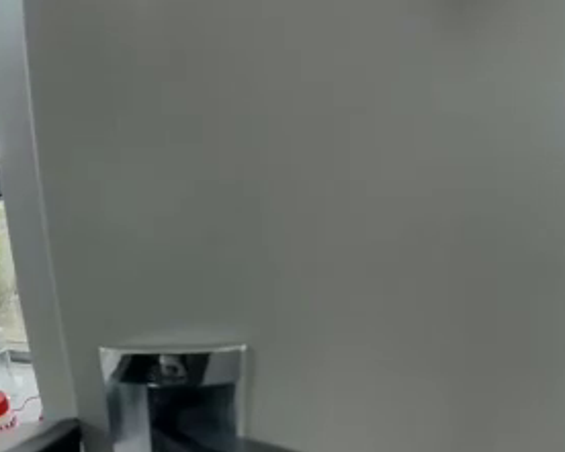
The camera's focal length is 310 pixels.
Query: Range to the point at (78, 11)? No need to be exact.
Result: Approximately 8 centimeters.
Query: Guess how far the chrome recessed handle at (175, 379) is from the lens. No need to be exact.
Result: Approximately 8 centimeters.
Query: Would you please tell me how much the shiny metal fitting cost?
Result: Sorry, the photo can't show its price.
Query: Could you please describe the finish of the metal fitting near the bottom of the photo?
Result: It has a shiny, mirror-like finish with dark and bright reflections.
Query: the depth at the locker door at (363, 164)? No need to be exact.
Result: Approximately 10 centimeters.
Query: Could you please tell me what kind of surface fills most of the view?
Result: A plain, flat grey panel
Query: How far does the point at (115, 387) lie from the point of view of this shot? No need to be exact.
Result: Approximately 7 centimeters.
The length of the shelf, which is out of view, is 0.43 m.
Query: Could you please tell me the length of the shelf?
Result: The shelf is 0.43 m long.
